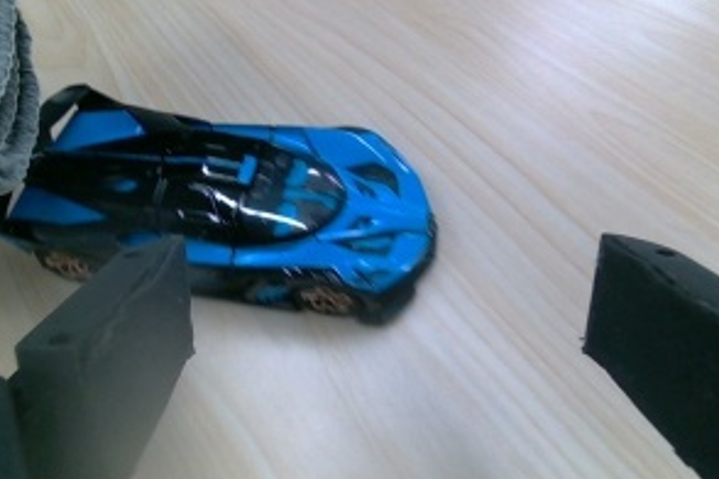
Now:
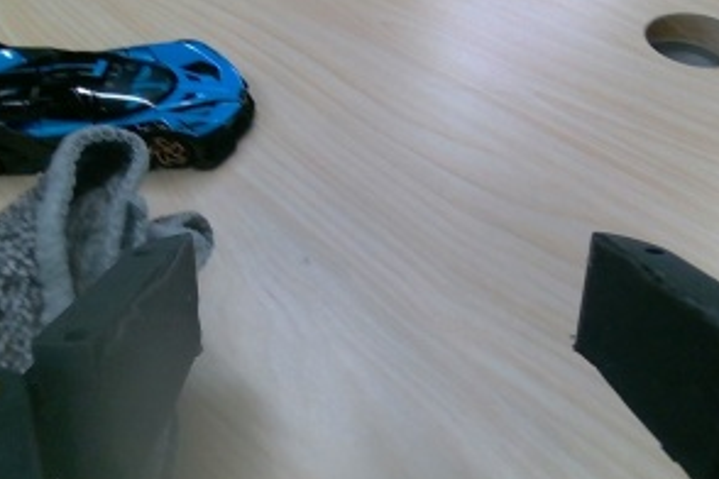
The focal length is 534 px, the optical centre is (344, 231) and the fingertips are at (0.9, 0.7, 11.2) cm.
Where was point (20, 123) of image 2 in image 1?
[134, 236]
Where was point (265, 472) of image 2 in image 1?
out of view
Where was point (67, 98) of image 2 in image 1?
[200, 207]
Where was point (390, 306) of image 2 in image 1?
out of view
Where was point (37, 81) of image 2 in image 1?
[162, 173]
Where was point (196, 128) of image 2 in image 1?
[376, 280]
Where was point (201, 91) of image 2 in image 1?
[378, 215]
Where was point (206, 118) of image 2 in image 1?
[386, 262]
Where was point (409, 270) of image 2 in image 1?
out of view
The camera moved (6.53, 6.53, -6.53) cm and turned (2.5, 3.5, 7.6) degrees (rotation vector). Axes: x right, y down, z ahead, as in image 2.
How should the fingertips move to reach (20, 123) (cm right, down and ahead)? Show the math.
Match in image 1: (134, 236)
Lens distortion: small
With the camera's turn undone = (134, 236) rotated by (-2.5, -3.5, -7.6) degrees = (99, 290)
Disparity in y = 290 - 123 = 167 px
Pixels from centre = 290 - 231 = 59 px
Depth = (focal length * move down - pixels from centre * move ahead) / disparity = (534 * 6.53 - 59 * (-6.53)) / 167 = (3487.02 - (-385.27)) / 167 = 3872.29 / 167 = 23.2 cm
Right of the camera = (x - centre x) * depth / focal length = (20 - 344) * 23.2 / 534 = -14.1 cm
Down from the camera = (y - centre y) * depth / focal length = (123 - 231) * 23.2 / 534 = -4.7 cm
From the fingertips = (right, down, depth) - fingertips = (-14.1, -4.7, 23.2) - (0.9, 0.7, 11.2) = (-15.0, -5.4, 12.0) cm
Would closing now pinch that exact spot? no
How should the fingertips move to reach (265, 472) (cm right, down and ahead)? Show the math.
Match in image 1: out of view, so can't triangulate
Depth: about 16.1 cm
Right of the camera = (x - centre x) * depth / focal length = (265 - 344) * 16.1 / 534 = -2.4 cm
Down from the camera = (y - centre y) * depth / focal length = (472 - 231) * 16.1 / 534 = 7.3 cm
From the fingertips = (right, down, depth) - fingertips = (-2.4, 7.3, 16.1) - (0.9, 0.7, 11.2) = (-3.3, 6.6, 4.9) cm
Would closing now pinch that exact spot? no
